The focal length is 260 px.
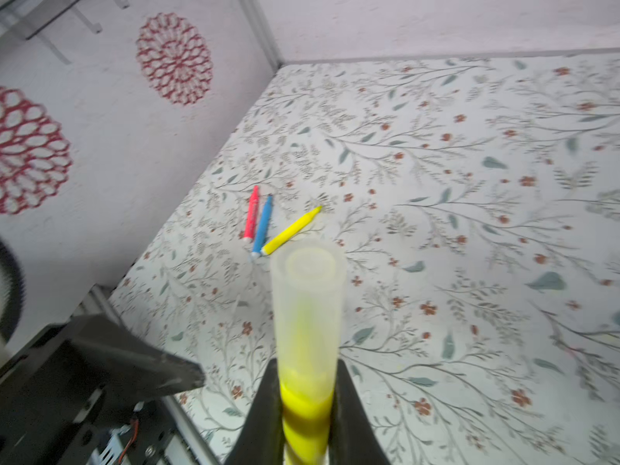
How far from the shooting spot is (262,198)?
51.0cm

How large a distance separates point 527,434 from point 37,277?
0.796m

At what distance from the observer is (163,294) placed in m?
0.495

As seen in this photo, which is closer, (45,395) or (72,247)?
(45,395)

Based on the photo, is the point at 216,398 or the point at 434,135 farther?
the point at 434,135

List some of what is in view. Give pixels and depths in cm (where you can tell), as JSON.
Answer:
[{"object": "yellow pen", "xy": [305, 405]}, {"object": "blue pen", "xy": [262, 227], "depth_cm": 46.0}, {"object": "clear pen cap", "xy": [307, 289]}]

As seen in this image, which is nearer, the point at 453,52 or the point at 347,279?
the point at 347,279

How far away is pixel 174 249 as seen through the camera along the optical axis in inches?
21.43

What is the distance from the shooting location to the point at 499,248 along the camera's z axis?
1.022ft

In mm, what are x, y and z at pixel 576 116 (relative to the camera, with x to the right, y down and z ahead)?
(355, -145, 345)

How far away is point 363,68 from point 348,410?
25.39 inches

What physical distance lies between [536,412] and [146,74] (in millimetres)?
796

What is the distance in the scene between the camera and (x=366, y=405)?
293 millimetres

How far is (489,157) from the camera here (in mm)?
367

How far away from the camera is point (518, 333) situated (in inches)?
10.65

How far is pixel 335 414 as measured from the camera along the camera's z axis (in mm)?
73

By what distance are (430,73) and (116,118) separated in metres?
0.637

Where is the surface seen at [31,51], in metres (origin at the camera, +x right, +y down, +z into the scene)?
(-0.463, -0.281, 0.419)
